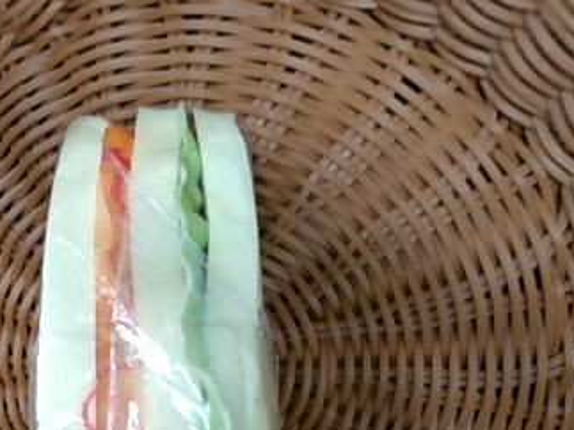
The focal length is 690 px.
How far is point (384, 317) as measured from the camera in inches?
8.22

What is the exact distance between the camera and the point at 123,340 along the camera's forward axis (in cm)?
13.1

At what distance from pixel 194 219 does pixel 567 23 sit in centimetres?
8.8

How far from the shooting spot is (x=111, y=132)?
158 mm

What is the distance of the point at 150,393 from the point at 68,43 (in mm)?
119

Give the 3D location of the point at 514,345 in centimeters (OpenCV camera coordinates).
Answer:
(6.4, 3.8, 20.5)

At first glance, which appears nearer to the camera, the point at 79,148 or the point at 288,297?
the point at 79,148

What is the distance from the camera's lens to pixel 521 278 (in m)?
0.201

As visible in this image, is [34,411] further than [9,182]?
No

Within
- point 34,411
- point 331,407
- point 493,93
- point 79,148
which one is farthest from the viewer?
point 331,407

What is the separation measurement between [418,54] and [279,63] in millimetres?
37

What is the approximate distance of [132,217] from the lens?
0.464 ft

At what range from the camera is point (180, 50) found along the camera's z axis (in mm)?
201

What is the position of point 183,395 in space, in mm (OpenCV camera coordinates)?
(-20, 34, 128)

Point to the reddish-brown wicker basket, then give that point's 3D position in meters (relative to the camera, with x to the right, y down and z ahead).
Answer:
(466, 199), at (0.048, -0.004, 0.199)

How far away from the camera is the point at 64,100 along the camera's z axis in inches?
8.04

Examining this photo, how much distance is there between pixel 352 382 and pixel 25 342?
0.349 ft

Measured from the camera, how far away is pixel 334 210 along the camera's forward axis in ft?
0.676
